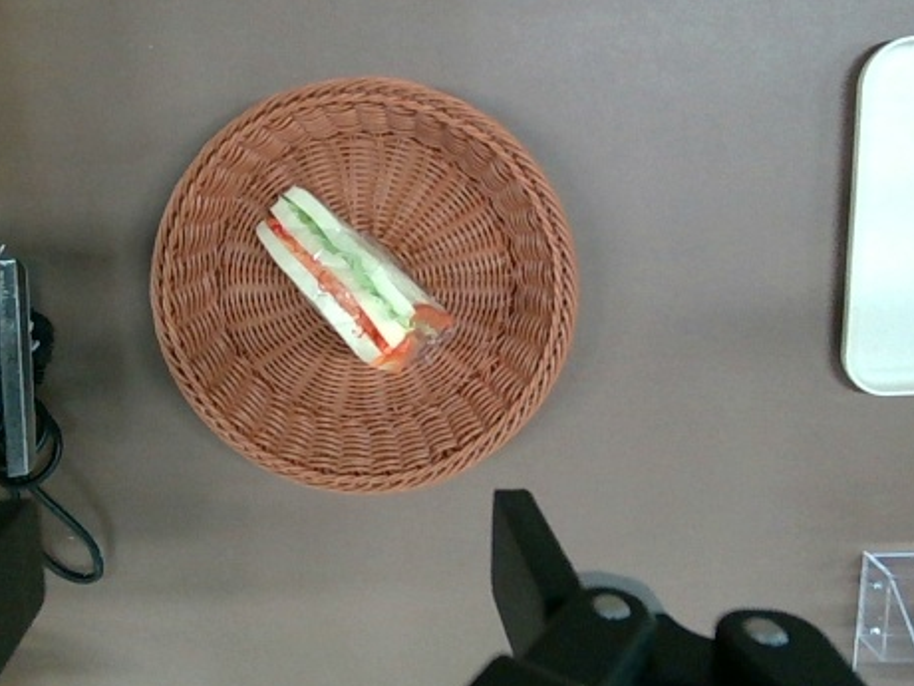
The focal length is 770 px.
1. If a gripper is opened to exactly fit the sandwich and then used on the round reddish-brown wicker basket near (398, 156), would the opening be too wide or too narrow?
Too narrow
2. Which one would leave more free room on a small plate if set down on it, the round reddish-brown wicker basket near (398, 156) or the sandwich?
The sandwich
